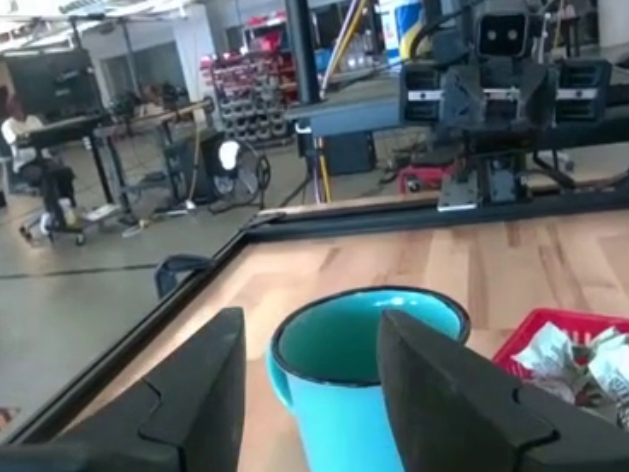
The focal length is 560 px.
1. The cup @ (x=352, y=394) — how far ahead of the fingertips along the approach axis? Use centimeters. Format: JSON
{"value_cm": 14.1}
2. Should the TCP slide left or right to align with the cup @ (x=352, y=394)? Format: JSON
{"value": "right"}
